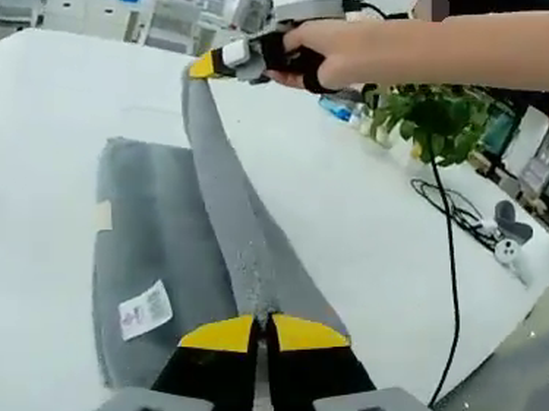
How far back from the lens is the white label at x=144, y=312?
21.5 cm

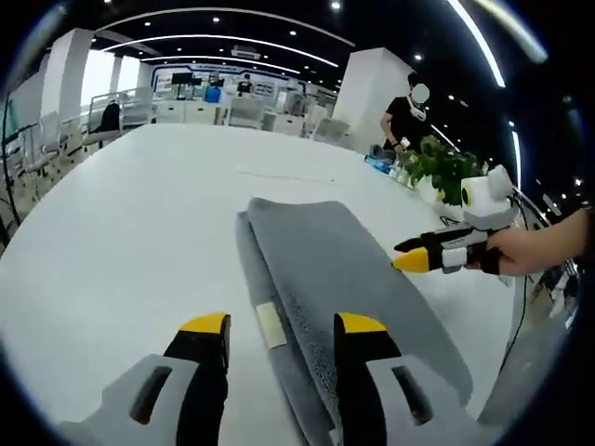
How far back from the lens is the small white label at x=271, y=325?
14.9 cm

